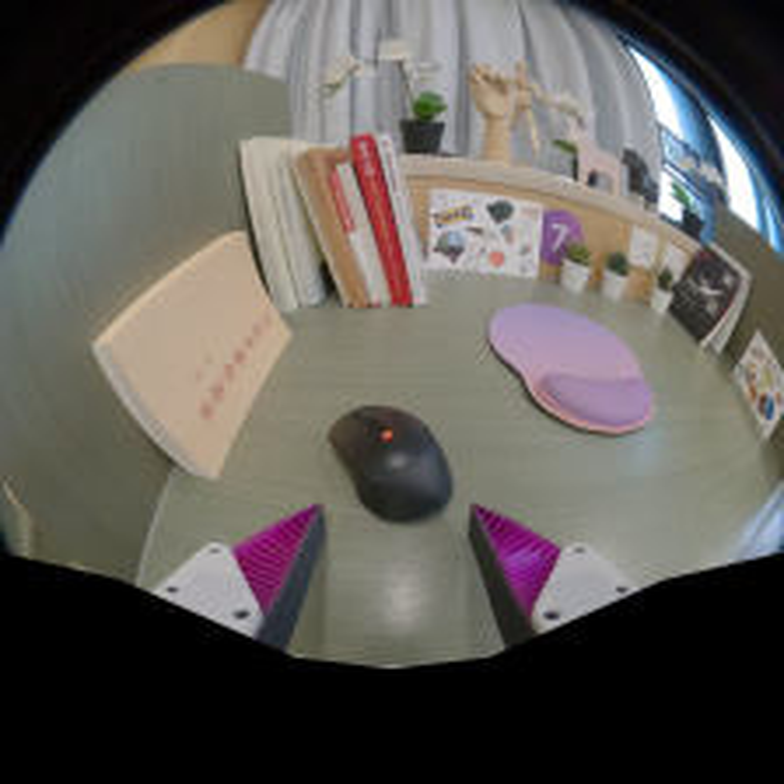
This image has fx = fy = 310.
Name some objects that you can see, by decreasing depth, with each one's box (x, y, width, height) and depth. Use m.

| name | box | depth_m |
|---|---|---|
| sticker sheet | [427, 189, 115, 87] | 0.482 |
| purple round sign | [539, 210, 45, 56] | 0.456 |
| small potted cactus | [560, 242, 32, 48] | 0.455 |
| small potted cactus | [602, 252, 28, 49] | 0.444 |
| white book | [270, 144, 56, 160] | 0.377 |
| purple mouse pad | [490, 304, 164, 130] | 0.313 |
| white book | [336, 161, 56, 143] | 0.298 |
| white book | [374, 133, 53, 171] | 0.295 |
| brown book | [290, 147, 81, 161] | 0.279 |
| red book | [350, 133, 63, 171] | 0.276 |
| white book | [238, 136, 60, 176] | 0.256 |
| beige book | [94, 231, 196, 249] | 0.213 |
| black computer mouse | [329, 406, 123, 116] | 0.193 |

